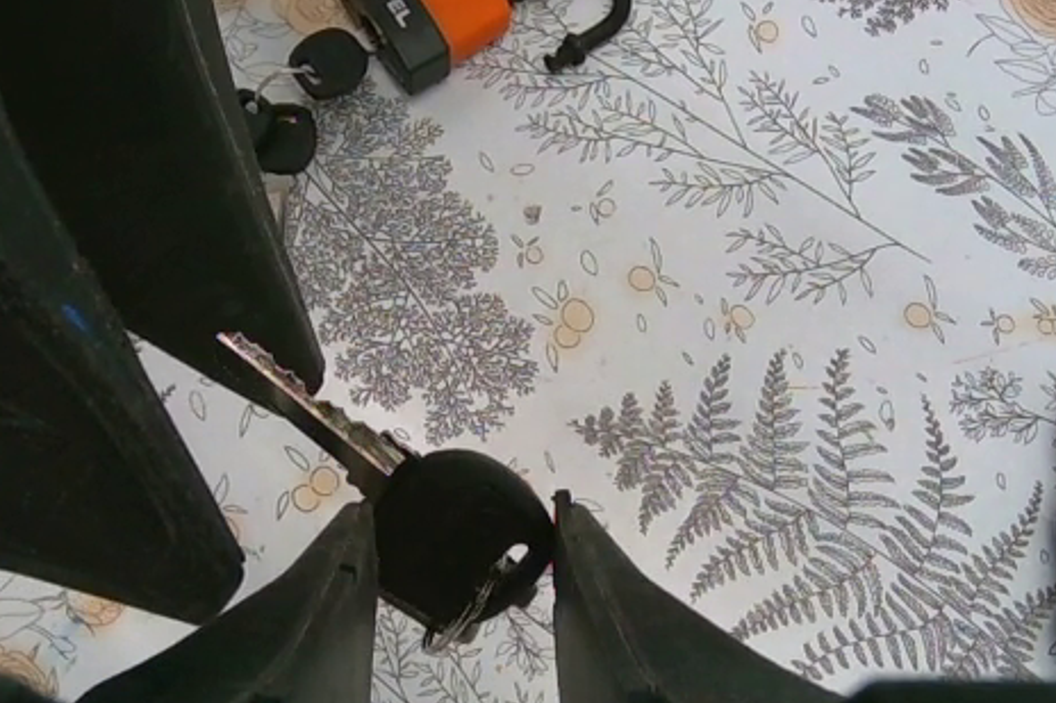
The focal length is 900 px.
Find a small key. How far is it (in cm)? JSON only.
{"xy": [331, 60], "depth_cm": 28.5}
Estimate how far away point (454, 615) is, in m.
0.15
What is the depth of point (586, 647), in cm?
11.0
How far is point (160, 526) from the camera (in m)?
0.11
